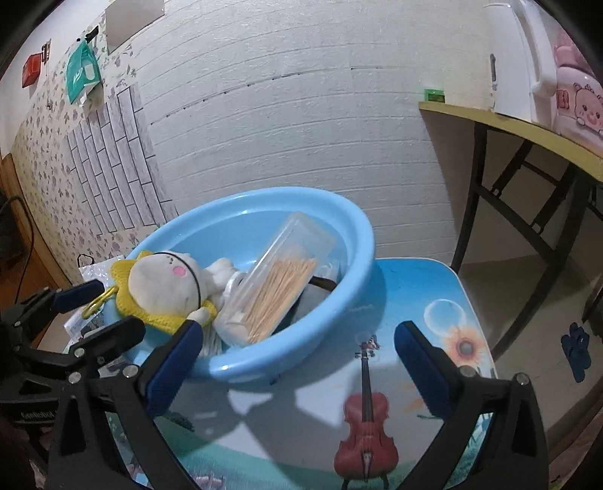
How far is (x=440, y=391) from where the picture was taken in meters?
0.060

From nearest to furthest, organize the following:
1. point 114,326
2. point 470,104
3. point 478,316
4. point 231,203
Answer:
point 114,326, point 231,203, point 470,104, point 478,316

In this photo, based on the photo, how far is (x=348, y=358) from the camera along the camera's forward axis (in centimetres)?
18.6

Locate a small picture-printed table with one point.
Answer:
(415, 287)

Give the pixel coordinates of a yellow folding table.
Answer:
(528, 124)

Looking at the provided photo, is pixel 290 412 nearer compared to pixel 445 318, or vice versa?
pixel 290 412

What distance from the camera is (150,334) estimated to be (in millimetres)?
154

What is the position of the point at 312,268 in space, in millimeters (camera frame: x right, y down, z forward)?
(10, 10, 173)

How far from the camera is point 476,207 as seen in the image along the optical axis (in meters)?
0.561

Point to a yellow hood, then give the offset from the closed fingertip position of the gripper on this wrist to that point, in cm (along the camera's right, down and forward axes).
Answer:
[127, 304], offset (-14.0, 0.4, 1.8)

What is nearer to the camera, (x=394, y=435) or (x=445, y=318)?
(x=394, y=435)

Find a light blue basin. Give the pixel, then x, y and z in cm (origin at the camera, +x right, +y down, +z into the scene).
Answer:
(362, 241), at (4.5, -0.9, 16.2)

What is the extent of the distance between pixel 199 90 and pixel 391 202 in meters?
0.726

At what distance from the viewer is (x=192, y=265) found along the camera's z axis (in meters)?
0.198

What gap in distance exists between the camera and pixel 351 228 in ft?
0.650

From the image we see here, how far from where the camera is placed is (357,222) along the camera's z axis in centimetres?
18.6

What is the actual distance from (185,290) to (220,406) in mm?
107

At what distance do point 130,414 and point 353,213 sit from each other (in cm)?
20.3

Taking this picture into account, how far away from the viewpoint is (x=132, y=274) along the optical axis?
165 millimetres

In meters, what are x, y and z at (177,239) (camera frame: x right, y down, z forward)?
(-0.155, -0.019, 0.266)

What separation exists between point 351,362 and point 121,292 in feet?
0.680

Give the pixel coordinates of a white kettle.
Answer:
[516,57]
